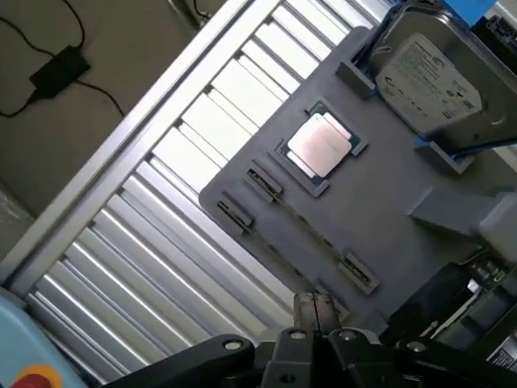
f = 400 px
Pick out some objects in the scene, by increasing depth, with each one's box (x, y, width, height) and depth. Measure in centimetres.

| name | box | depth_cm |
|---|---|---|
| silver CPU processor | [287, 112, 65, 66] | 32.6 |
| black power adapter | [29, 45, 61, 57] | 118.2 |

